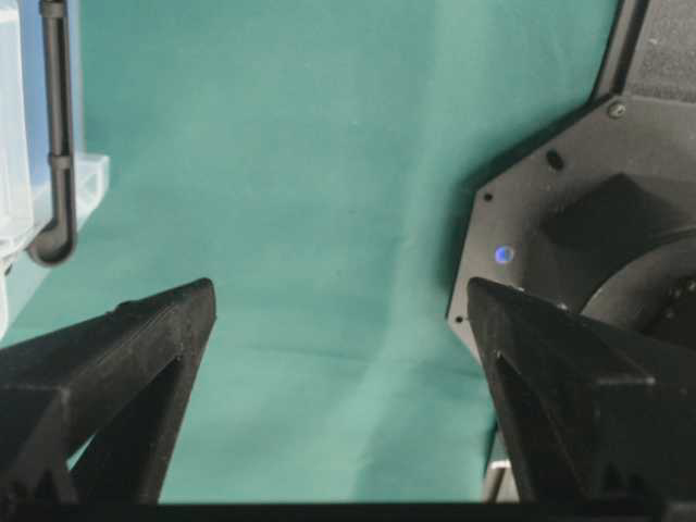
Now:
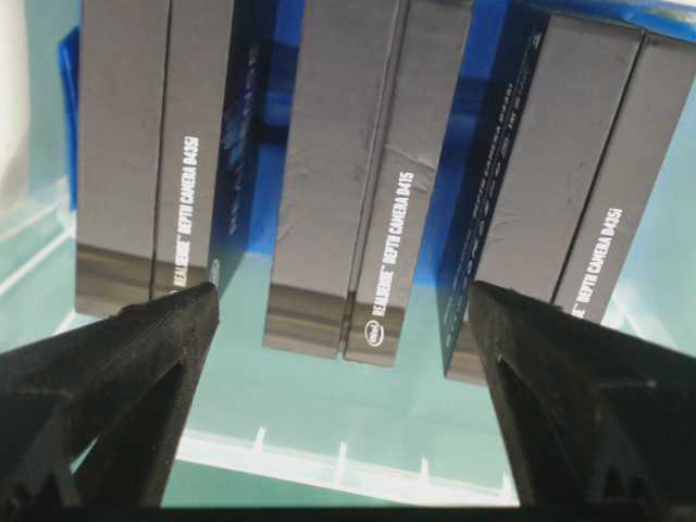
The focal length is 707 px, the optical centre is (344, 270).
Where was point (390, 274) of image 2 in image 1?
out of view
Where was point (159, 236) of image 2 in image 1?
out of view
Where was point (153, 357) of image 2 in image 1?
on the gripper
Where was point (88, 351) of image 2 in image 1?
on the gripper
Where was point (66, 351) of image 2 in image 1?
on the gripper
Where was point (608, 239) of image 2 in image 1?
out of view
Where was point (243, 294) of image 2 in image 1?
out of view
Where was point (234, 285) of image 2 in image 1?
out of view
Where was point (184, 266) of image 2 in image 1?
out of view
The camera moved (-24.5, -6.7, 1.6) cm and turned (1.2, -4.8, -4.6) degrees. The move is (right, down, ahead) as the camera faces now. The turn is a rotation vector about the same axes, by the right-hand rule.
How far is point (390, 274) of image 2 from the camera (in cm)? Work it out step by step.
In image 1: out of view, so can't triangulate
Estimated depth: about 27.0 cm
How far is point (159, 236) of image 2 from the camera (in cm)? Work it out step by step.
In image 1: out of view, so can't triangulate
Estimated depth: about 27.2 cm
